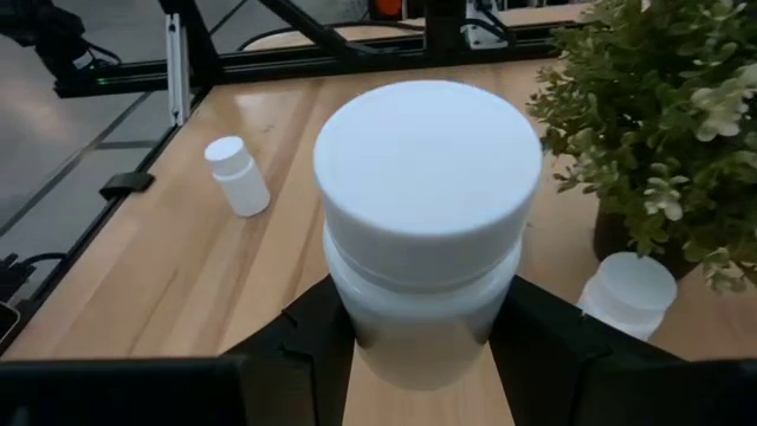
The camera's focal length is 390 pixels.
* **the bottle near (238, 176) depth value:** 34 cm
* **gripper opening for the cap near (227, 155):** 3 cm
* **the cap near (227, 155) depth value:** 33 cm
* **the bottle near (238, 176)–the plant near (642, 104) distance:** 30 cm
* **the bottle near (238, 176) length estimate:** 8 cm
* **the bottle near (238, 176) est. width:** 4 cm
